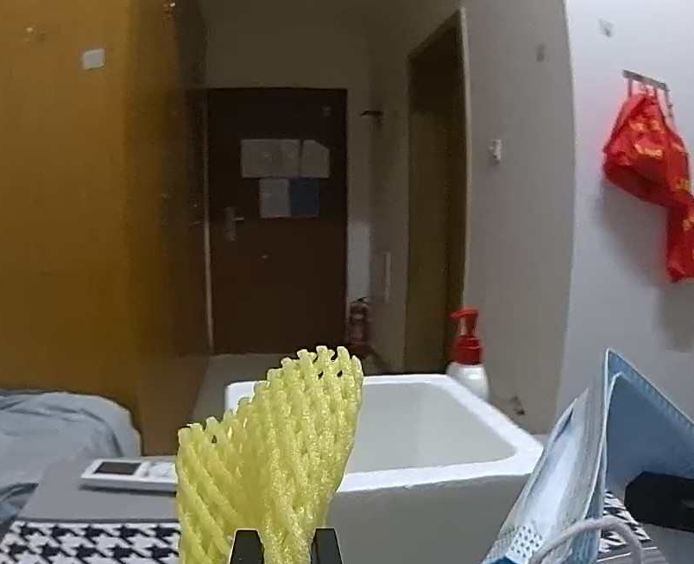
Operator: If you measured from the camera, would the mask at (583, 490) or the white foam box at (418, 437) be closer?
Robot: That's the mask.
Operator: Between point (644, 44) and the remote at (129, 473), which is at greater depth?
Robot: That would be point (644, 44).
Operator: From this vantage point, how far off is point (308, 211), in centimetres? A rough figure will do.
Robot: It's 400 centimetres away.
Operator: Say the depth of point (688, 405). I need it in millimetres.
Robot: Around 1648 millimetres.
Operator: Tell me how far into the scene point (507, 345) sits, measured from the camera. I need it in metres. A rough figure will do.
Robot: I'd say 1.90 metres.
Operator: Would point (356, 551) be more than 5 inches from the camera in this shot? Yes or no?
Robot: Yes.
